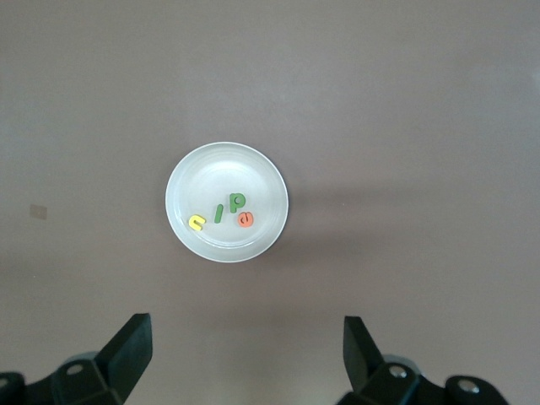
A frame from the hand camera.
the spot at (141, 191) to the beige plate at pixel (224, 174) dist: 15 centimeters
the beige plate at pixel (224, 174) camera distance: 54 centimeters
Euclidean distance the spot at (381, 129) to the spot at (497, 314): 39 centimeters
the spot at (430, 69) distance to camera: 50 centimeters
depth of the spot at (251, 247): 55 centimeters
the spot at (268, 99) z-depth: 52 centimeters
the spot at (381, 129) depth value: 52 centimeters
